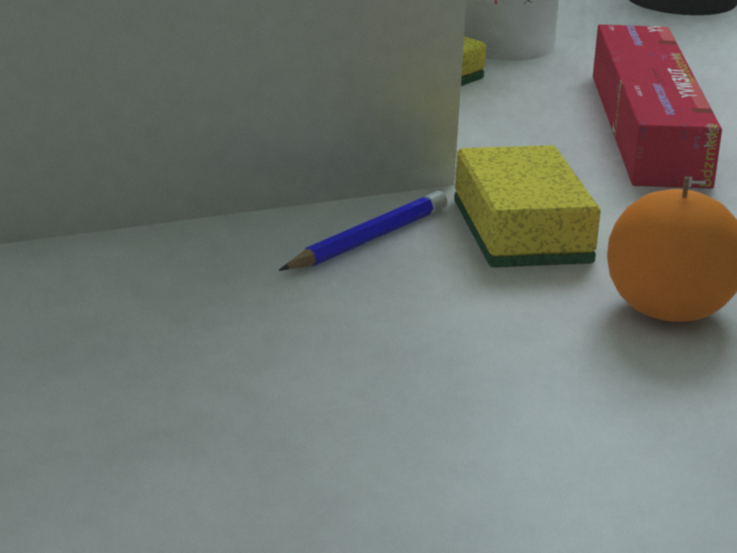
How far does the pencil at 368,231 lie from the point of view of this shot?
87.8 centimetres
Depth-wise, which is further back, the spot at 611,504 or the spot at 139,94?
the spot at 139,94
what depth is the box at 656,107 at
97.7 centimetres
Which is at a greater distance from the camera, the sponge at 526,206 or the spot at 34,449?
the sponge at 526,206
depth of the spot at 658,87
100.9 centimetres
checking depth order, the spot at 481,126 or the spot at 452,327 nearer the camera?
the spot at 452,327
